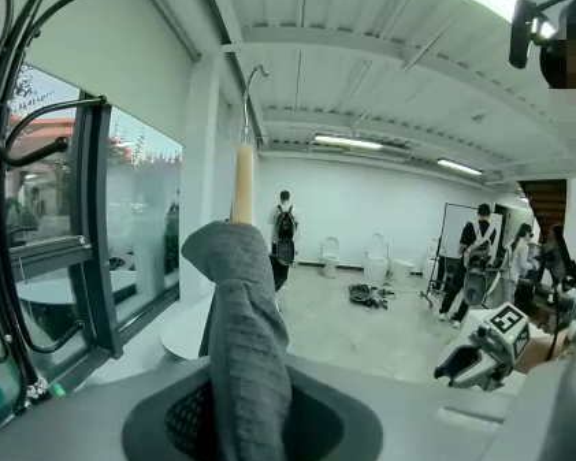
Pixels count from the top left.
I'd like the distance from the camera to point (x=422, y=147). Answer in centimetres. Approx. 374.2 cm.
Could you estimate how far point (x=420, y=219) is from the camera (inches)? Approx. 177.8 in.
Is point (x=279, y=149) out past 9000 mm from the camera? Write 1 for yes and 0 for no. 0
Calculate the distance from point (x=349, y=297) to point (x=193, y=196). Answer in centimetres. Approx. 273.8 cm.
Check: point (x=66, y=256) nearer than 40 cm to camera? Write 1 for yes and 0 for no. 0
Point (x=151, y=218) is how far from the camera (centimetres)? Approx. 124.5 cm.
